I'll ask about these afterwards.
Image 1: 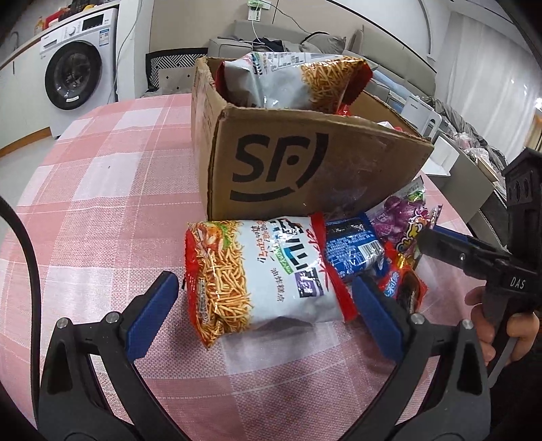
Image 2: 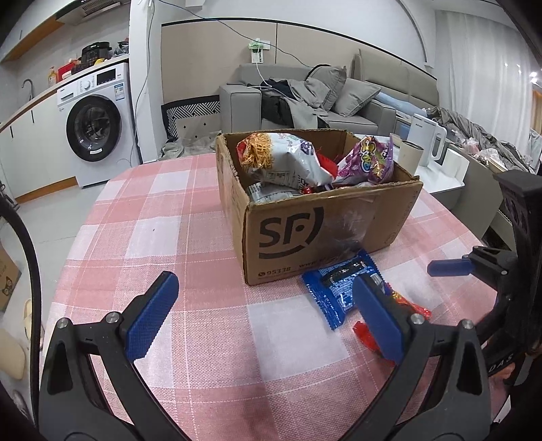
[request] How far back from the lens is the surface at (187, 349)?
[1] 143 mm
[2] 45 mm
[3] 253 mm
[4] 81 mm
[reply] 1
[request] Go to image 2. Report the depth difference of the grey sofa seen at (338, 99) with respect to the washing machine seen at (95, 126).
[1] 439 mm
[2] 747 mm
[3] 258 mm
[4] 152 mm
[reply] 1
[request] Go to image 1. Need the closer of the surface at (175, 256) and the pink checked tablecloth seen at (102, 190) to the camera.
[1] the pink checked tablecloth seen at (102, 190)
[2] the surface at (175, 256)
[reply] 2
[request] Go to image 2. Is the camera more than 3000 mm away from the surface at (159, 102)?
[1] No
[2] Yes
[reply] 1
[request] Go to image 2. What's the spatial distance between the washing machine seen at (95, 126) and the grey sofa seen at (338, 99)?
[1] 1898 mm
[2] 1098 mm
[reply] 1
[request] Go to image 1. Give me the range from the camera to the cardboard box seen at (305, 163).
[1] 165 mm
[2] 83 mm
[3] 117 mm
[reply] 3
